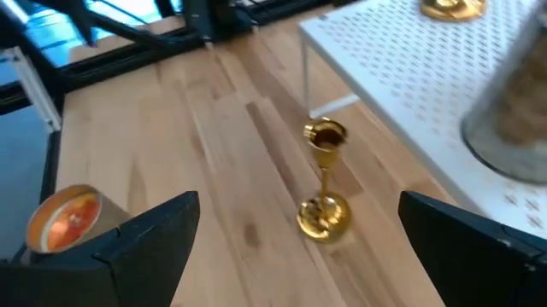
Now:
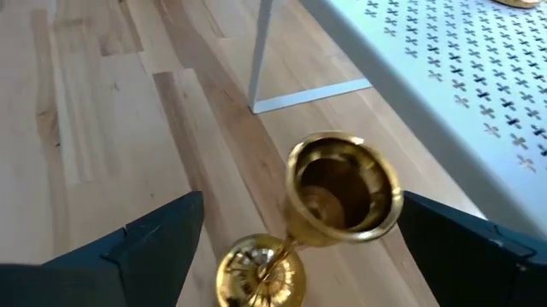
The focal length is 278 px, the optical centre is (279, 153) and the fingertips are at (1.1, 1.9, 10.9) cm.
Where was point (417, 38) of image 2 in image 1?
[378, 63]
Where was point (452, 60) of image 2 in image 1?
[397, 71]
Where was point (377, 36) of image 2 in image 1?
[354, 69]
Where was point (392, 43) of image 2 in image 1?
[363, 70]
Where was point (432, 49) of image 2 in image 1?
[387, 68]
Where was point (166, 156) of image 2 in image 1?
[260, 152]
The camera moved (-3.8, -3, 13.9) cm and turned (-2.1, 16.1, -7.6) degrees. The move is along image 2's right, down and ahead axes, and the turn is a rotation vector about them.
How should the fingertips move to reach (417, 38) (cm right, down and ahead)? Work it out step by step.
Match in image 1: (378, 63)
Lens distortion: small
With the camera's turn undone = (378, 63) rotated by (2.1, -16.1, 7.6) degrees = (308, 66)
Parallax in x = 308 - 417 = -109 px
Pixels from centre = 308 - 279 = 29 px
Depth = (focal length × move right - pixels from centre × move ahead) / parallax = (278 × (-3.8) - 29 × 13.9) / (-109) = (-1056.4 - 403.1) / (-109) = -1459.5 / (-109) = 13.4 cm
Right of the camera = (x - centre x) × depth / focal length = (417 - 279) × 13.4 / 278 = 6.7 cm
Down from the camera = (y - centre y) × depth / focal length = (38 - 153) × 13.4 / 278 = -5.5 cm
From the fingertips = (right, down, depth) - fingertips = (6.7, -5.5, 13.4) - (1.1, 1.9, 10.9) = (5.6, -7.4, 2.5) cm
Would closing now pinch that exact spot? no
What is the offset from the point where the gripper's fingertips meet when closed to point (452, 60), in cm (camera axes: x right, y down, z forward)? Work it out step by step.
Match in image 1: (397, 71)
Lens distortion: small
With the camera's turn undone = (397, 71) rotated by (2.1, -16.1, 7.6) degrees = (323, 77)
Parallax in x = 323 - 452 = -129 px
Pixels from centre = 323 - 279 = 44 px
Depth = (focal length × move right - pixels from centre × move ahead) / parallax = (278 × (-3.8) - 44 × 13.9) / (-129) = (-1056.4 - 611.6) / (-129) = -1668 / (-129) = 12.9 cm
Right of the camera = (x - centre x) × depth / focal length = (452 - 279) × 12.9 / 278 = 8.0 cm
Down from the camera = (y - centre y) × depth / focal length = (60 - 153) × 12.9 / 278 = -4.3 cm
From the fingertips = (right, down, depth) - fingertips = (8.0, -4.3, 12.9) - (1.1, 1.9, 10.9) = (6.9, -6.2, 2.0) cm
Would closing now pinch that exact spot? no
